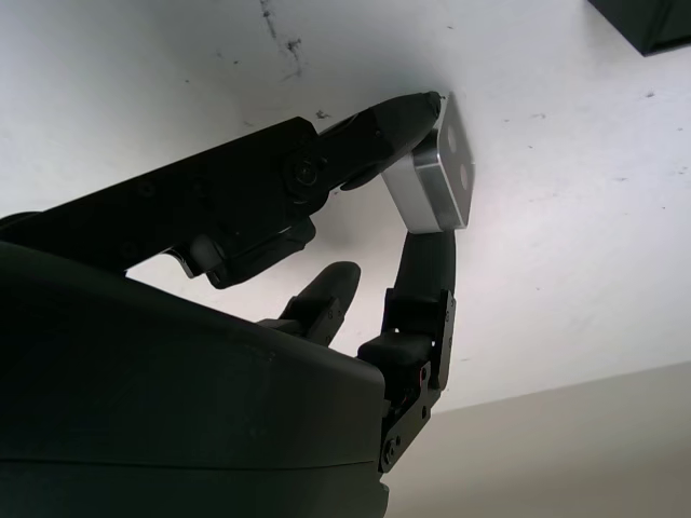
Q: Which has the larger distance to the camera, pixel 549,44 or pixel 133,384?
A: Pixel 549,44
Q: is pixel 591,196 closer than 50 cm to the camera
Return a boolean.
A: True
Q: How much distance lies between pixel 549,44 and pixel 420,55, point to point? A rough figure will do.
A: 5 cm
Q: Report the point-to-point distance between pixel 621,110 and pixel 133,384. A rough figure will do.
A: 22 cm
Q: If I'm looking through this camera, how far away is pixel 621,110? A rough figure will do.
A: 19 cm
